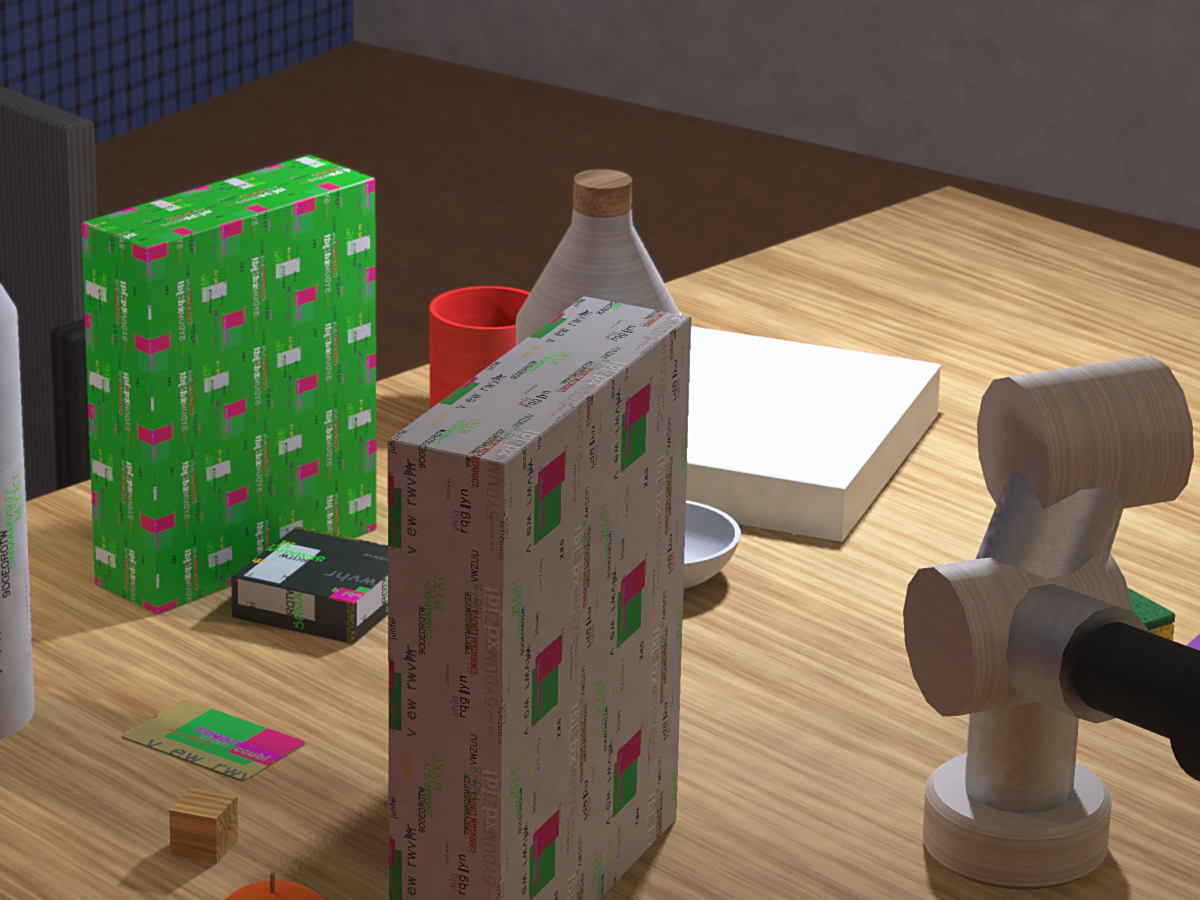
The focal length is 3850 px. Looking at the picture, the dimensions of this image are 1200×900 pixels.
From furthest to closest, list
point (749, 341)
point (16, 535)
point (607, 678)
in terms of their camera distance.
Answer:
point (749, 341) > point (16, 535) > point (607, 678)

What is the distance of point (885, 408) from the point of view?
242.8 cm

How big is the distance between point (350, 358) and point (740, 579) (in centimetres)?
26.5

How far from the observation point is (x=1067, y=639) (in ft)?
5.796

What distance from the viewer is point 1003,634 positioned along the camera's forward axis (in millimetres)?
1796

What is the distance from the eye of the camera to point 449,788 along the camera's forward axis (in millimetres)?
1803

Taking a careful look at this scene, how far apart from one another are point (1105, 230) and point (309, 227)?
3.405 metres

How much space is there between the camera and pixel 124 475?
220.3 cm

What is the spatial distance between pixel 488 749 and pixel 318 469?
52.4 cm

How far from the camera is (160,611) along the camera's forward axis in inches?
87.37

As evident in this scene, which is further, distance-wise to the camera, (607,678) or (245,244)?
(245,244)

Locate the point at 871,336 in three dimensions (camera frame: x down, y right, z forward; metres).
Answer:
(-0.078, 0.186, 2.640)

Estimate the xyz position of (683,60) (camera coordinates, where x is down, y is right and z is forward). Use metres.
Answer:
(-0.598, 0.128, 5.911)

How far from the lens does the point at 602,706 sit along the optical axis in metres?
1.885

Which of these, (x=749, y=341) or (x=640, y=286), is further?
(x=749, y=341)

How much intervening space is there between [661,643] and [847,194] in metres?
3.722

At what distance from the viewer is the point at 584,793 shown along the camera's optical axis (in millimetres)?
1885

